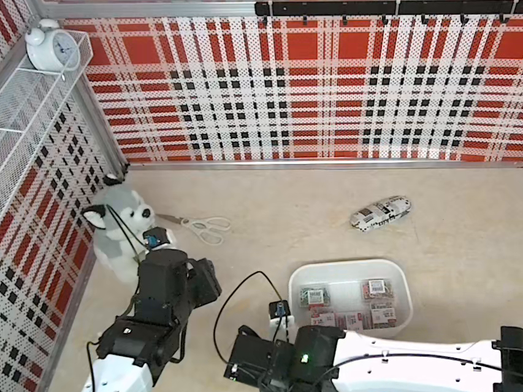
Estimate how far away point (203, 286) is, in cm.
72.8
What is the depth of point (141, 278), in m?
0.596
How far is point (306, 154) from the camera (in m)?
1.284
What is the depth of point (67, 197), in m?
1.036
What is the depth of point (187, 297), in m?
0.687
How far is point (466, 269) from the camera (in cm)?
103.7
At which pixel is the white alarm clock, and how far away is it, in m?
(47, 47), 0.810 m
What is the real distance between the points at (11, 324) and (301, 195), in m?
0.679
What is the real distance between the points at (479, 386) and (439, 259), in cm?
61.4
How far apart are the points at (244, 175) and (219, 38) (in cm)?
37.5
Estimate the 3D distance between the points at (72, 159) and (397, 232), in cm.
79.0
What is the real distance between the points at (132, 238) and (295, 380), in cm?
34.7
